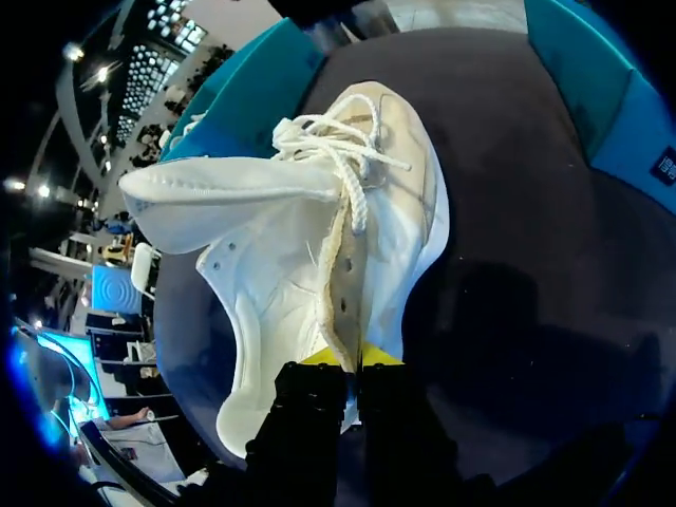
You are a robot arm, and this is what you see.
Q: what is distance of the spot at (190, 313) to the camera
[millimetres]
A: It's roughly 371 millimeters from the lens.
Q: Can you tell how far the spot at (435, 97) is from the camera in millimetres?
A: Depth: 201 millimeters.
Q: please estimate depth for the spot at (437, 336)
[millimetres]
A: 167 millimeters or so.
Q: Can you estimate how far the spot at (435, 97) is from the spot at (190, 313) in millimetres?
A: Around 567 millimeters.
Q: I'd like the distance from the camera to the spot at (440, 397). [millimetres]
A: Depth: 154 millimeters.
